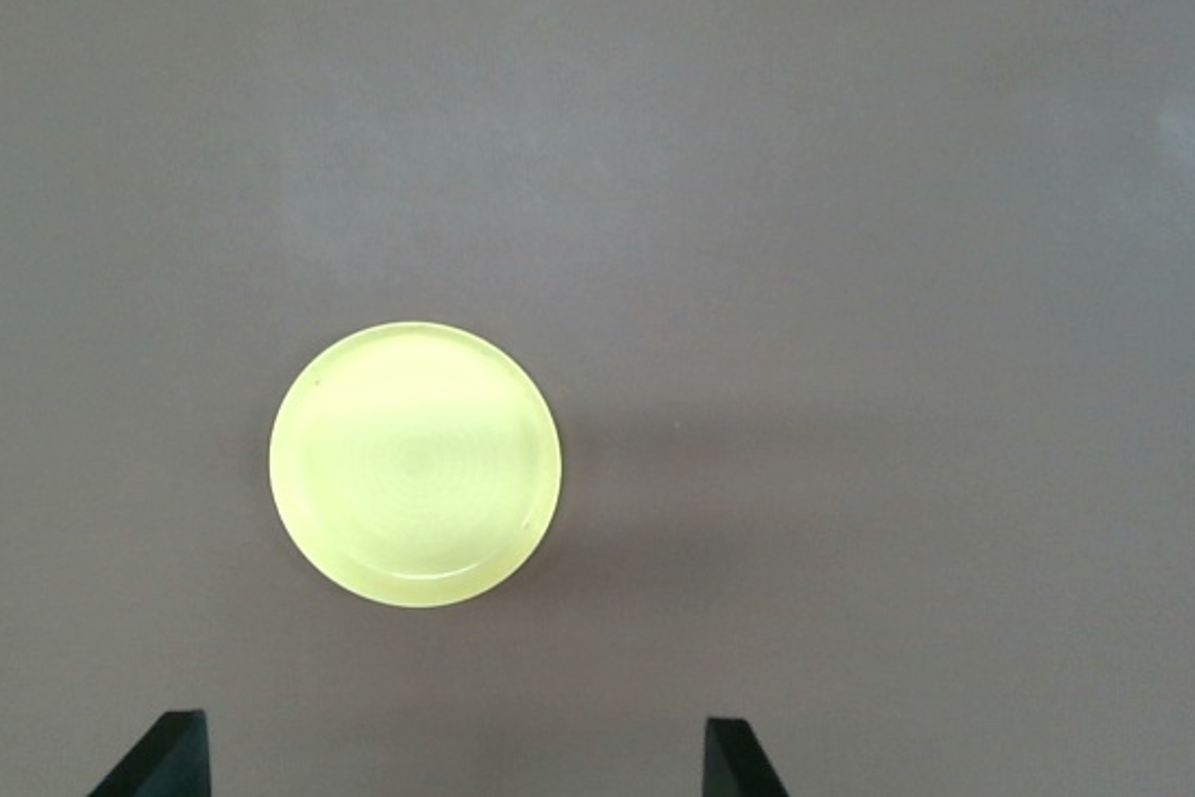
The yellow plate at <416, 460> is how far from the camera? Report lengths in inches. 21.6 inches.
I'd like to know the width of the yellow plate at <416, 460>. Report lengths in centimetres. 18.9 centimetres.
